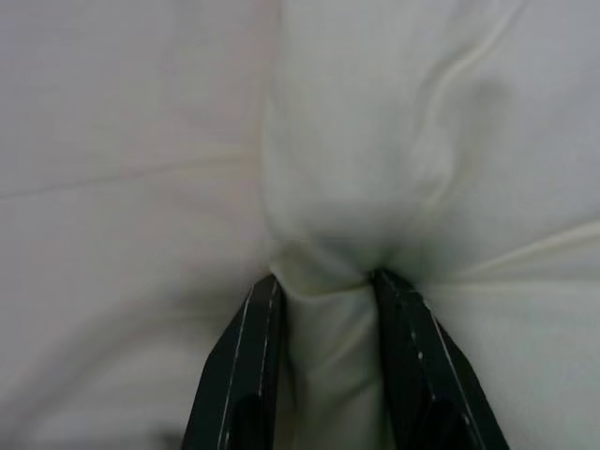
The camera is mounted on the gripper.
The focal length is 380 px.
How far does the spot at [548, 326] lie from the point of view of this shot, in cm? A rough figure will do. 9 centimeters.
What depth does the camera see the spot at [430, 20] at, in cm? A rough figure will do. 8 centimeters.
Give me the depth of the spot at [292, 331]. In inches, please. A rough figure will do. 4 inches.
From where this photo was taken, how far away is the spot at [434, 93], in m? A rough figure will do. 0.09 meters.
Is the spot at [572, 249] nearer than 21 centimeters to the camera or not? Yes.
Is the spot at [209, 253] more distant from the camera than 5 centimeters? Yes.
